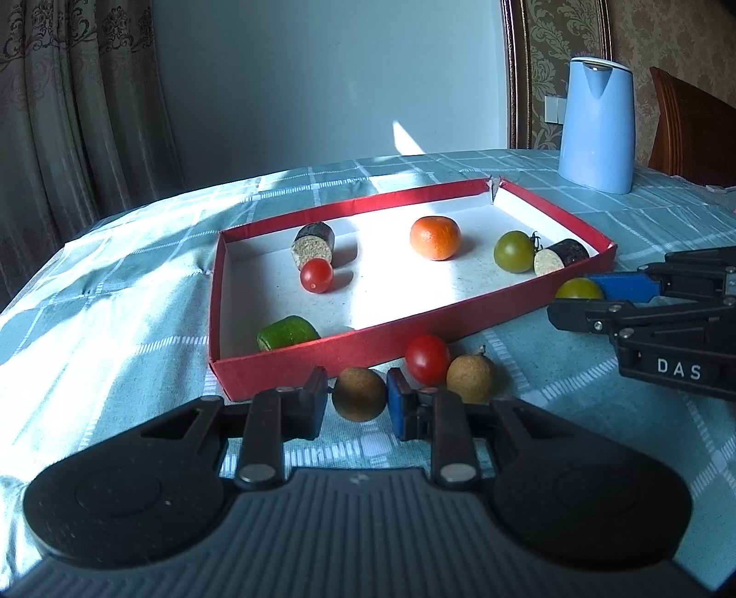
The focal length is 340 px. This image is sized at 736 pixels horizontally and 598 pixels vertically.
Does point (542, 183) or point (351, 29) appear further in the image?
point (351, 29)

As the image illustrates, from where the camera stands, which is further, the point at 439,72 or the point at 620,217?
the point at 439,72

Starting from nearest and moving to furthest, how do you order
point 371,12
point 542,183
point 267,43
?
1. point 542,183
2. point 371,12
3. point 267,43

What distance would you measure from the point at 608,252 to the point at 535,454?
237 millimetres

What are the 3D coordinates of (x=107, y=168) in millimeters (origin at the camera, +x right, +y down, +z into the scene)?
(-741, -363, 765)

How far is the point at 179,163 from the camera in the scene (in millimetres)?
1156

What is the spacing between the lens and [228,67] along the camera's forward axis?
0.958 metres

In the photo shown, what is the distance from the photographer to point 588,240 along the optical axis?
10.26 inches

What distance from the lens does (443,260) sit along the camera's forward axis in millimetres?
289

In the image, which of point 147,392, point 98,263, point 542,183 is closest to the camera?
point 147,392

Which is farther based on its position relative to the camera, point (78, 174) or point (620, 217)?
point (78, 174)

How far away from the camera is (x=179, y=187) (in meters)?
1.193

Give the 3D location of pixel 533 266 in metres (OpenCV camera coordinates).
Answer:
(0.144, -0.020, 0.255)

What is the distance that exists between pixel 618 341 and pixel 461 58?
3.665ft

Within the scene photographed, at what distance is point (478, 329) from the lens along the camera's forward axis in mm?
207

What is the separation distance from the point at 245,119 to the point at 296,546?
1.276 m

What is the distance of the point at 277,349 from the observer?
0.546ft

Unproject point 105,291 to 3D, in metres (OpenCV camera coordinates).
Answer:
(-0.279, 0.001, 0.304)

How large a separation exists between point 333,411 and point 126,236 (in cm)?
46.8

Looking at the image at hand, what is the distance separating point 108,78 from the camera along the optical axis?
743 mm

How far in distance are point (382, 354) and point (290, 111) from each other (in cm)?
110.4

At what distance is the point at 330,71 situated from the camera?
963 millimetres

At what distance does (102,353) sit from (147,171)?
41.85 inches
